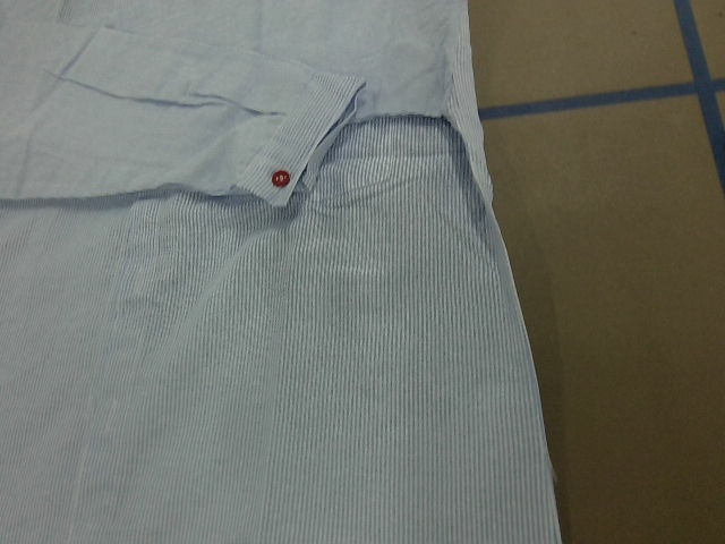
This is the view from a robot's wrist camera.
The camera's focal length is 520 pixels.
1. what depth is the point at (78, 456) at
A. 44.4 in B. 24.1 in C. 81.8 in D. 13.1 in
D.
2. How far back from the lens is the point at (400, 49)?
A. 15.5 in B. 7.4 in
A.
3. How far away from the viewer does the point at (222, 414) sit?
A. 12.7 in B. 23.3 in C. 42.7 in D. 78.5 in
A.
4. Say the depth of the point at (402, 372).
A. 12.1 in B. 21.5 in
A.
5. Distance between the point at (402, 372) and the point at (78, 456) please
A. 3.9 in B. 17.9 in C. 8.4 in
C.
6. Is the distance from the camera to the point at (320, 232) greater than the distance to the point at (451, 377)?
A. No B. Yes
B.
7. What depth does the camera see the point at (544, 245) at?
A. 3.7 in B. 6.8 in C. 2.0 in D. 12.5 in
D.
